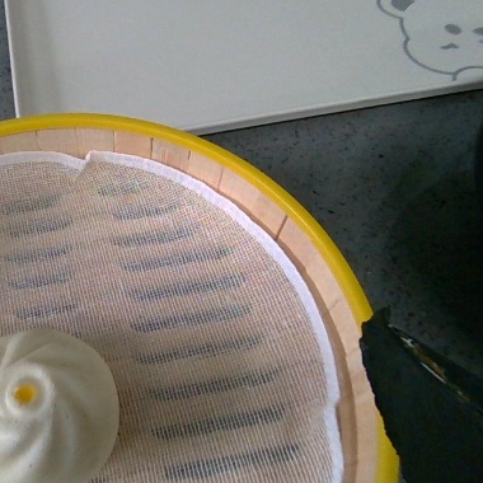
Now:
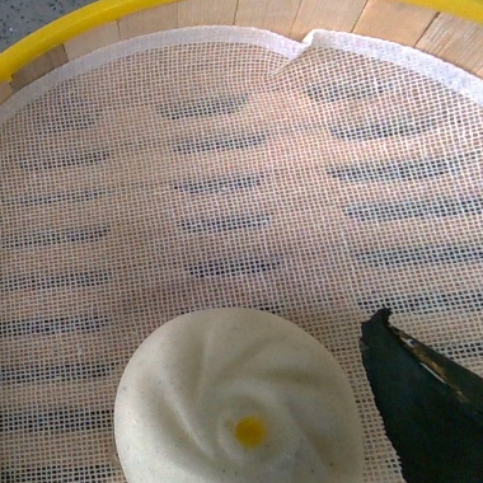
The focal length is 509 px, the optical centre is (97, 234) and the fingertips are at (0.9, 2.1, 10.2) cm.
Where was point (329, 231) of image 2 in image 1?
[111, 280]
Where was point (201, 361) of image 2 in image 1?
[1, 359]
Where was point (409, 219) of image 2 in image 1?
[163, 267]
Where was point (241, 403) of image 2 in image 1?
[20, 378]
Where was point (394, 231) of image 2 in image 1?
[153, 276]
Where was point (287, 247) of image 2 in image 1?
[83, 293]
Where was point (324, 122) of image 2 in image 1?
[109, 209]
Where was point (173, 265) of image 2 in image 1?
[5, 312]
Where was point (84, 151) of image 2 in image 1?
out of view
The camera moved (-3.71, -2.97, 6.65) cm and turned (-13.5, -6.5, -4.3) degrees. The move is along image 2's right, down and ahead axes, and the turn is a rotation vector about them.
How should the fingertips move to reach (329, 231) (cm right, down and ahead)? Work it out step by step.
Same point in image 1: (111, 280)
Lens distortion: small
With the camera's turn undone = (111, 280) rotated by (13.5, 6.5, 4.3) degrees = (171, 162)
Disparity in x = 171 - 329 = -158 px
Pixels from centre = 171 - 97 = 74 px
Depth = (focal length * move right - pixels from centre * move ahead) / disparity = (509 * (-3.71) - 74 * 6.65) / (-158) = (-1888.39 - 492.1) / (-158) = -2380.49 / (-158) = 15.1 cm
Right of the camera = (x - centre x) * depth / focal length = (329 - 97) * 15.1 / 509 = 6.9 cm
Down from the camera = (y - centre y) * depth / focal length = (231 - 234) * 15.1 / 509 = -0.1 cm
From the fingertips = (right, down, depth) - fingertips = (6.9, -0.1, 15.1) - (0.9, 2.1, 10.2) = (6.0, -2.2, 4.9) cm
Between the fingers? no
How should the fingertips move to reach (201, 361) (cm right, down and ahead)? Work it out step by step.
Same point in image 1: (1, 359)
Lens distortion: small
With the camera's turn undone = (1, 359) rotated by (13.5, 6.5, 4.3) degrees = (58, 231)
Disparity in x = 58 - 201 = -143 px
Pixels from centre = 58 - 97 = -39 px
Depth = (focal length * move right - pixels from centre * move ahead) / disparity = (509 * (-3.71) - (-39) * 6.65) / (-143) = (-1888.39 - (-259.35)) / (-143) = -1629.04 / (-143) = 11.4 cm
Right of the camera = (x - centre x) * depth / focal length = (201 - 97) * 11.4 / 509 = 2.3 cm
Down from the camera = (y - centre y) * depth / focal length = (361 - 234) * 11.4 / 509 = 2.8 cm
From the fingertips = (right, down, depth) - fingertips = (2.3, 2.8, 11.4) - (0.9, 2.1, 10.2) = (1.4, 0.7, 1.2) cm
Between the fingers? maybe
